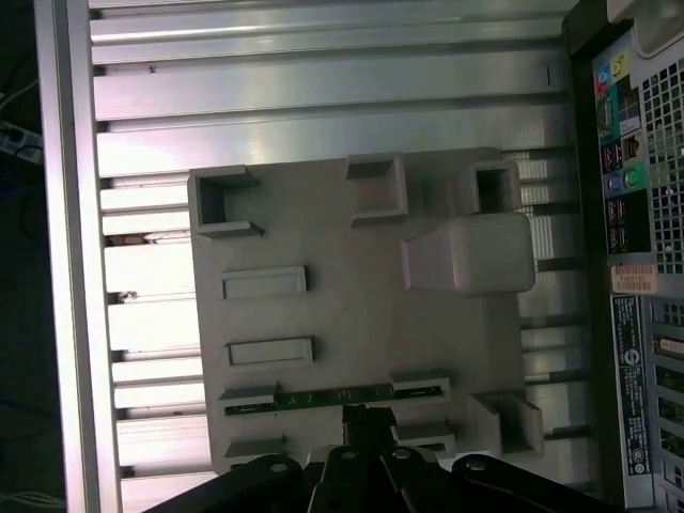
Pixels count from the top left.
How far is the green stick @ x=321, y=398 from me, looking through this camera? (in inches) about 10.9 inches
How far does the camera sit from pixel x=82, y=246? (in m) about 0.289 meters
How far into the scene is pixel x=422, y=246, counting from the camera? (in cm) about 22.4 centimeters
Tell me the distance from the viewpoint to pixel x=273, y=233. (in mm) about 285 millimeters
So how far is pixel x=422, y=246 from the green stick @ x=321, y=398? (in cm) about 12.4 centimeters
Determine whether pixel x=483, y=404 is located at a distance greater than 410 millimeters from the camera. no
